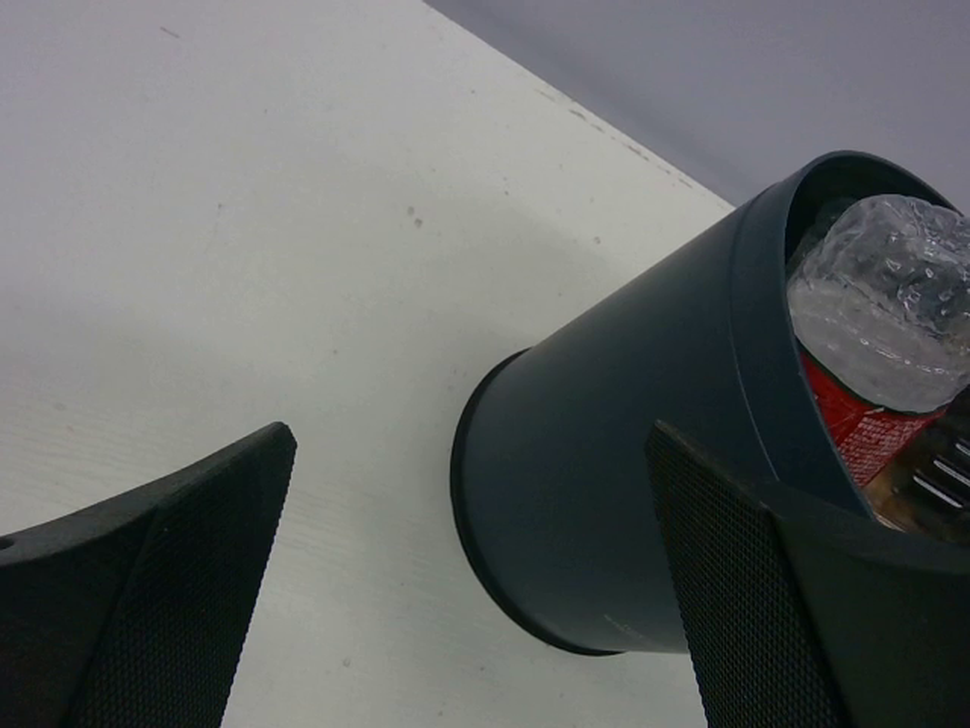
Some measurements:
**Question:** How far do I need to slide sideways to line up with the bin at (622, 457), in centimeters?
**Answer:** right 6.5 cm

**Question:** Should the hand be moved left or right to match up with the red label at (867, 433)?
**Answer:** right

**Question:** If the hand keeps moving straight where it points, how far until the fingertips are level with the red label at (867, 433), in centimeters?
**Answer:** 3.6 cm

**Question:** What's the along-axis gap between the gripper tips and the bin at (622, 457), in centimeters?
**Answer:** 6.3 cm

